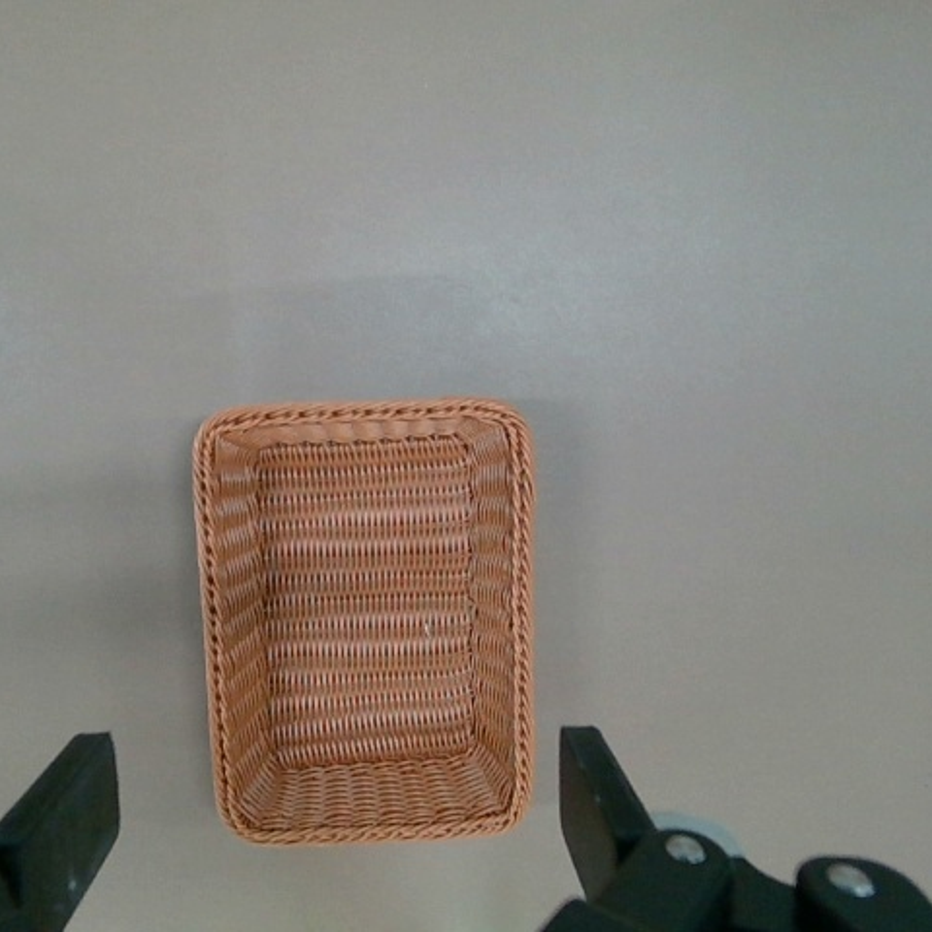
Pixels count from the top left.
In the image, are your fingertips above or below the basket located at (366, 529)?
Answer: below
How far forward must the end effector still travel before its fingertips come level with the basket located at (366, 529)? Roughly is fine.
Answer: 435 mm
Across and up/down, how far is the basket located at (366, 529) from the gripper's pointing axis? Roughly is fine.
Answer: 4 mm to the left; 39 mm down
